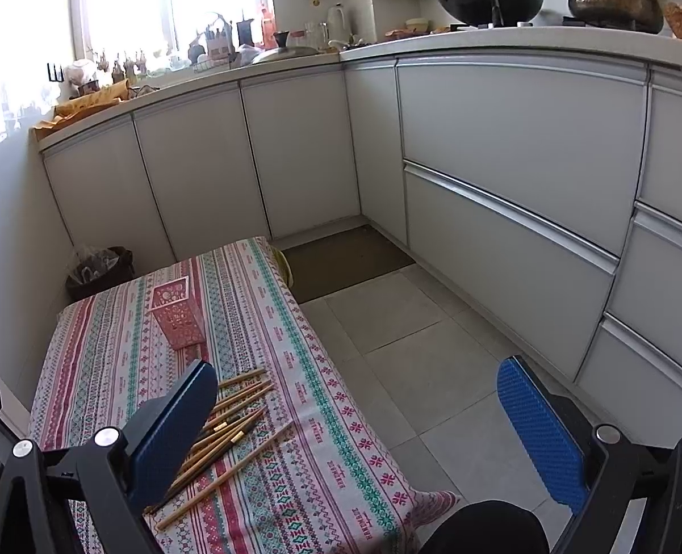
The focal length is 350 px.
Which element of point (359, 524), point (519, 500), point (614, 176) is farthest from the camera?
point (519, 500)

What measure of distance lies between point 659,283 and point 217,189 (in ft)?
4.324

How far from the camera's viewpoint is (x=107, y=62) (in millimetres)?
1193

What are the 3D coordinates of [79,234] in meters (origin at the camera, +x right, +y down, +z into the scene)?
(-1.003, -0.151, 1.060)

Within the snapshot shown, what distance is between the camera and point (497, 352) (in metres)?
0.864

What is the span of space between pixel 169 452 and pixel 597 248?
650mm

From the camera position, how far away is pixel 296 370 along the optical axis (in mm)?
510

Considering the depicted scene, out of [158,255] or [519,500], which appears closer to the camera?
[519,500]

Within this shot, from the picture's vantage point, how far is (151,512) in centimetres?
31.9

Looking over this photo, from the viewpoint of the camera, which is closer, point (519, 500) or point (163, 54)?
point (519, 500)

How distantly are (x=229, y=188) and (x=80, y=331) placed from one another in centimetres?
77.2

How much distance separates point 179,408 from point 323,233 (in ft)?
4.704

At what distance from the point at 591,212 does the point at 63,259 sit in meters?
1.511

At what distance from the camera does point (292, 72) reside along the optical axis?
3.642 ft

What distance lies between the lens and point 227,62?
132.0 centimetres

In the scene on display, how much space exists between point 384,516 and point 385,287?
35.68 inches

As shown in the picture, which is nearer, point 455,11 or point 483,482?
point 483,482

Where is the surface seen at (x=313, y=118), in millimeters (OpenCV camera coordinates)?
(-108, -596, 1228)

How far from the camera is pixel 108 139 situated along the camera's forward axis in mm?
962

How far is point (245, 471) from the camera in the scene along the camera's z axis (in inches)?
14.68

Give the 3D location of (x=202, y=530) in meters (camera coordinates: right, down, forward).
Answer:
(-0.164, 0.294, 0.303)

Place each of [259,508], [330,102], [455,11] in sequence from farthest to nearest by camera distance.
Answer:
[330,102], [455,11], [259,508]

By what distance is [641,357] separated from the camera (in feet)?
1.434
